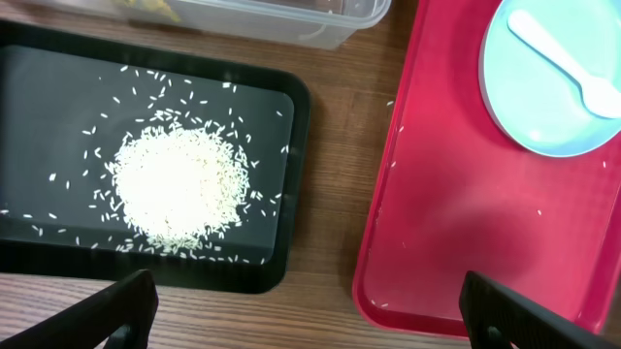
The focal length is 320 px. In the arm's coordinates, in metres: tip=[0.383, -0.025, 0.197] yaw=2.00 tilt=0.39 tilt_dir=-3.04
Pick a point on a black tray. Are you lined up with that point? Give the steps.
Black tray: pixel (44, 120)
Where the gripper would land: (281, 192)
Gap right in the image ~ -0.201 m
Gap up in the image ~ 0.063 m
Image right, in the arm's axes = (cos(yaw), sin(yaw)) = (cos(2.00), sin(2.00)) = (-0.416, 0.909)
Image up, in the arm's axes = (-sin(yaw), cos(yaw)) = (-0.909, -0.416)
Move = gap right * image right + gap up * image up = -0.201 * (-0.416, 0.909) + 0.063 * (-0.909, -0.416) = (0.026, -0.209) m
New position = tip + move = (0.383, -0.025) + (0.026, -0.209) = (0.409, -0.234) m
Length of the move = sqrt(0.026**2 + (-0.209)**2) = 0.211 m
Lined up (within 0.02 m)? 0.211 >= 0.02, so no
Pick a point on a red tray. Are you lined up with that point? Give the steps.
Red tray: pixel (495, 209)
Where the gripper would land: (281, 192)
Gap right in the image ~ 0.225 m
Gap up in the image ~ -0.022 m
Image right, in the arm's axes = (cos(yaw), sin(yaw)) = (cos(2.00), sin(2.00)) = (-0.416, 0.909)
Image up, in the arm's axes = (-sin(yaw), cos(yaw)) = (-0.909, -0.416)
Move = gap right * image right + gap up * image up = 0.225 * (-0.416, 0.909) + (-0.022) * (-0.909, -0.416) = (-0.074, 0.214) m
New position = tip + move = (0.383, -0.025) + (-0.074, 0.214) = (0.309, 0.189) m
Length of the move = sqrt((-0.074)**2 + 0.214**2) = 0.226 m
Lined up (within 0.02 m)? 0.226 >= 0.02, so no
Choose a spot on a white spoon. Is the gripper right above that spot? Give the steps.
White spoon: pixel (600, 93)
Where the gripper would land: (281, 192)
Gap right in the image ~ 0.328 m
Gap up in the image ~ 0.101 m
Image right, in the arm's axes = (cos(yaw), sin(yaw)) = (cos(2.00), sin(2.00)) = (-0.416, 0.909)
Image up, in the arm's axes = (-sin(yaw), cos(yaw)) = (-0.909, -0.416)
Move = gap right * image right + gap up * image up = 0.328 * (-0.416, 0.909) + 0.101 * (-0.909, -0.416) = (-0.228, 0.256) m
New position = tip + move = (0.383, -0.025) + (-0.228, 0.256) = (0.155, 0.231) m
Length of the move = sqrt((-0.228)**2 + 0.256**2) = 0.343 m
Lined up (within 0.02 m)? 0.343 >= 0.02, so no
